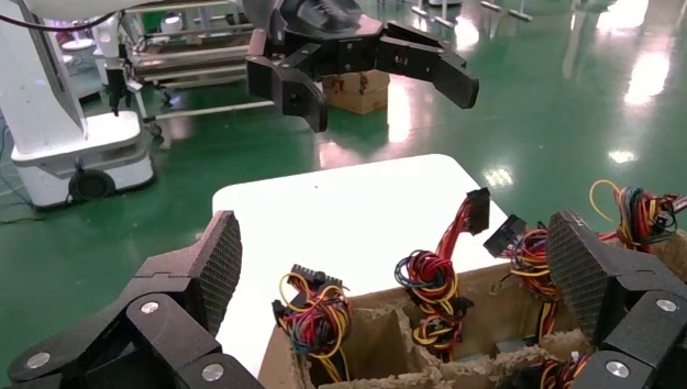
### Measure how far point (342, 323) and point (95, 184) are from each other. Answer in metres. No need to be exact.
1.86

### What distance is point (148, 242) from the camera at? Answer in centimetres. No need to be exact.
174

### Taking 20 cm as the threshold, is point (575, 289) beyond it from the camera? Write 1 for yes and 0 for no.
0

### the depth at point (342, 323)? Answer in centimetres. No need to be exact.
35

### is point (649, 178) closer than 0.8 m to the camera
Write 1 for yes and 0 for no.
0

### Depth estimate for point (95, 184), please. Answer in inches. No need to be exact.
76

